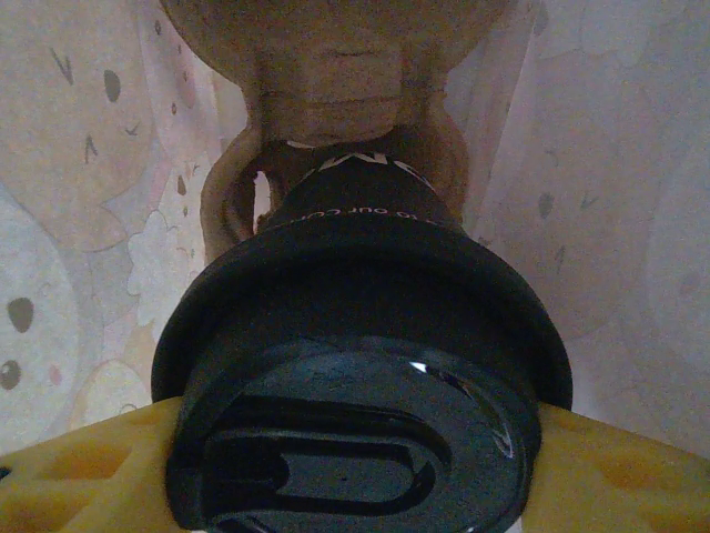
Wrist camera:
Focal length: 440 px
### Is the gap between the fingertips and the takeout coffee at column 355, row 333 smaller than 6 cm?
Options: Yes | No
Yes

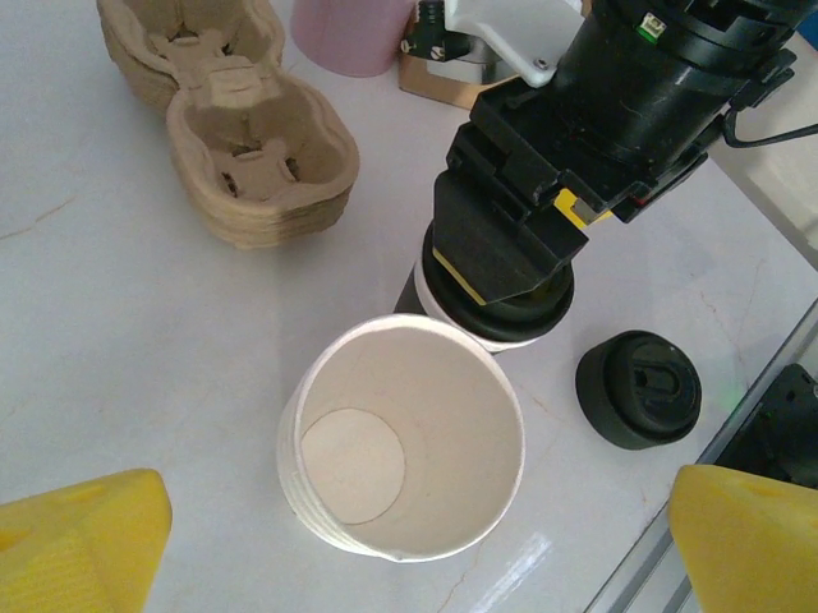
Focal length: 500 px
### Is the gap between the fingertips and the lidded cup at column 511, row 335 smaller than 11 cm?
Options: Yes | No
No

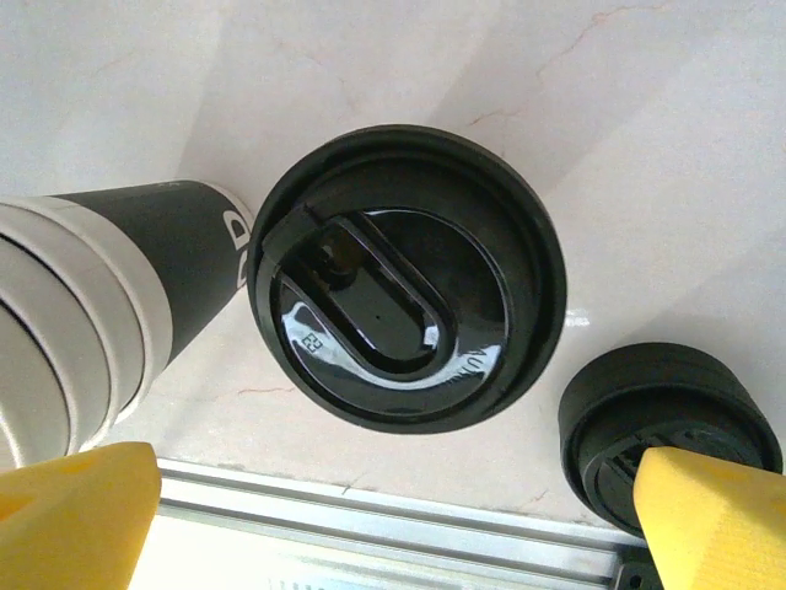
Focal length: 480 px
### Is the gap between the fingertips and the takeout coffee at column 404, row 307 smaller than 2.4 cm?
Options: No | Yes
No

